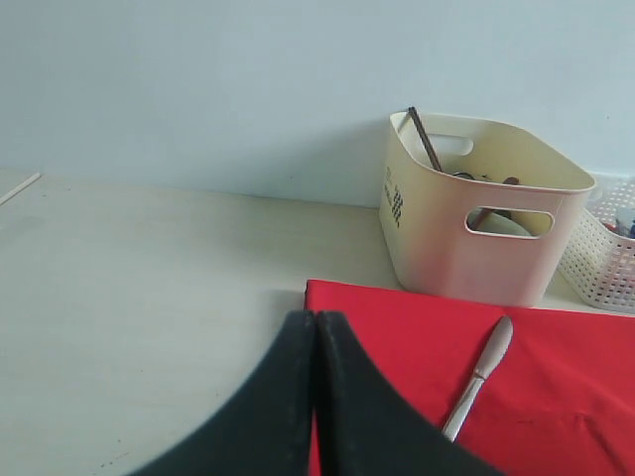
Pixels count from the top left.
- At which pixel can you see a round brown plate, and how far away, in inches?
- I don't see a round brown plate.
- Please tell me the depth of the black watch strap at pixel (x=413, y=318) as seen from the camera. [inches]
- No black watch strap in view, so I can't say.
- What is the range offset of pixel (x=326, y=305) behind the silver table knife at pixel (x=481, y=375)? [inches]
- 2.4 inches
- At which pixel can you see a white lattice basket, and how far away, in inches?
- (x=605, y=262), 20.0 inches
